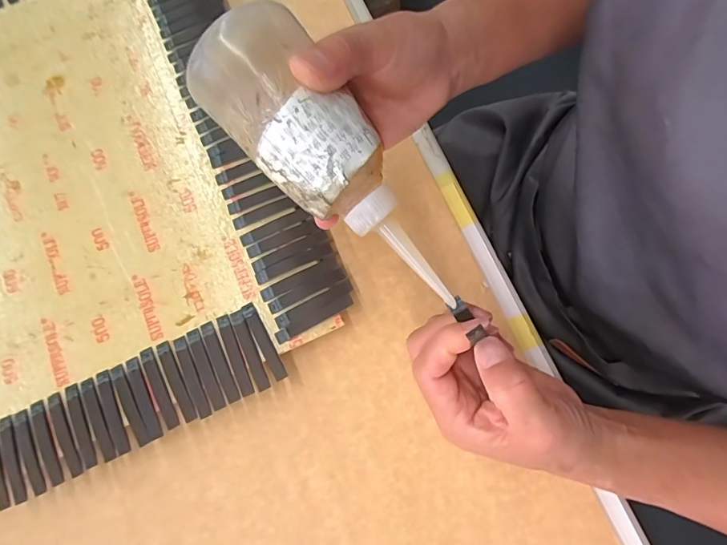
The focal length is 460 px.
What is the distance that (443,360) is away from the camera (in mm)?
239

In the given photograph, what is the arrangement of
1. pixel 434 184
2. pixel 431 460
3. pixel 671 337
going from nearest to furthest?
pixel 671 337
pixel 431 460
pixel 434 184

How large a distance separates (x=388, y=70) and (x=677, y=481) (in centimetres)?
28.3

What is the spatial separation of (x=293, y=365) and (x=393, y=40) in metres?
0.23

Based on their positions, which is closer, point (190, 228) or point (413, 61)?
point (413, 61)

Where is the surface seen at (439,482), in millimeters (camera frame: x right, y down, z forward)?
(53, 146, 318)

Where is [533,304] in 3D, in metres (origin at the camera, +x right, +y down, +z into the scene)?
(0.170, 0.032, 0.460)

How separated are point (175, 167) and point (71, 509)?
0.26 metres

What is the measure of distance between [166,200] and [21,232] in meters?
0.12

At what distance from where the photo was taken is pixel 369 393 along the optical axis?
1.093ft

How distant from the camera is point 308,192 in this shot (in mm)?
224

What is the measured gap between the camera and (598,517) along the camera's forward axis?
303 mm

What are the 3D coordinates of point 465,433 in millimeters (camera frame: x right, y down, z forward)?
(54, 86, 245)

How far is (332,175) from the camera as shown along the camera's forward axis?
0.713ft

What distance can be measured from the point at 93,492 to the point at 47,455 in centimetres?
4.2

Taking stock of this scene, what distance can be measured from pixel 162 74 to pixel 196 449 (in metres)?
0.30

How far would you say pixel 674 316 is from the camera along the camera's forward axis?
27.9 cm

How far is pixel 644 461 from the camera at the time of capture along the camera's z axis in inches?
10.50

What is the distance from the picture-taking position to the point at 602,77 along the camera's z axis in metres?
0.27

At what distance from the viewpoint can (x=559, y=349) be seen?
0.46m

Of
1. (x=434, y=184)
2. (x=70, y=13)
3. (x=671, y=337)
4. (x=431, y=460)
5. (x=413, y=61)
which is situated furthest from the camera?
(x=70, y=13)

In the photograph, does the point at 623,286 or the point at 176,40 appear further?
the point at 176,40

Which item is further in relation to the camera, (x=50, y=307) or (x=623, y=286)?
(x=50, y=307)
